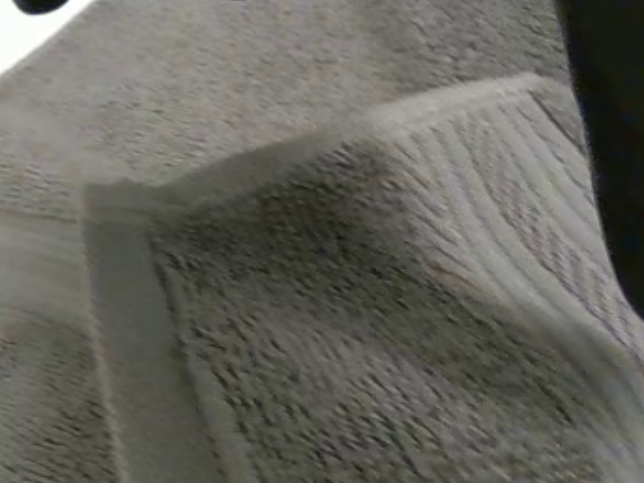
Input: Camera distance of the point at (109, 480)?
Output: 18.5 cm
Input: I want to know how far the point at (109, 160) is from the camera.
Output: 26.8 cm
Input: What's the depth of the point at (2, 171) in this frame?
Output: 27.5 cm
